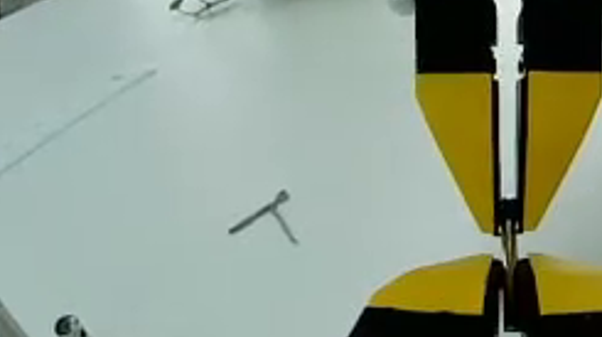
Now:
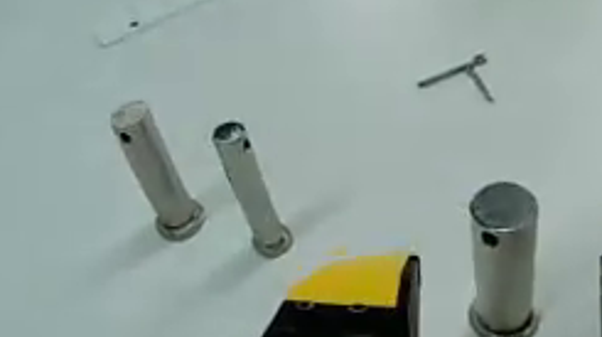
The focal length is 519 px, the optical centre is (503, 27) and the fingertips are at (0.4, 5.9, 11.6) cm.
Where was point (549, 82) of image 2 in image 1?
[352, 209]
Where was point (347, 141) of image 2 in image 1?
[176, 298]
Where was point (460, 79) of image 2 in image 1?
[266, 221]
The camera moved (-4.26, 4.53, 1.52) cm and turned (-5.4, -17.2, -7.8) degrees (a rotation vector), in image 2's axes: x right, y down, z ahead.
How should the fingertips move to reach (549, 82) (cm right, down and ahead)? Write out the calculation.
Match in image 1: (352, 209)
Lens distortion: too large to triangulate
Estimated depth ≈ 31.6 cm
Right of the camera = (x - centre x) × depth / focal length = (549 - 503) × 31.6 / 519 = 2.8 cm
Down from the camera = (y - centre y) × depth / focal length = (82 - 27) × 31.6 / 519 = 3.3 cm
Offset = (right, down, depth) - fingertips = (2.8, 3.3, 31.6) - (0.4, 5.9, 11.6) = (2.4, -2.6, 20.0) cm
Between the fingers? no
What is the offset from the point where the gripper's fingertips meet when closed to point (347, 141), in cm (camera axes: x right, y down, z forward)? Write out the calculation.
Match in image 1: (176, 298)
Lens distortion: too large to triangulate
Estimated depth ≈ 26.0 cm
Right of the camera ≈ -8.2 cm
Down from the camera ≈ 6.0 cm
Offset = (right, down, depth) - fingertips = (-8.2, 6.0, 26.0) - (0.4, 5.9, 11.6) = (-8.6, 0.1, 14.4) cm
Between the fingers? no
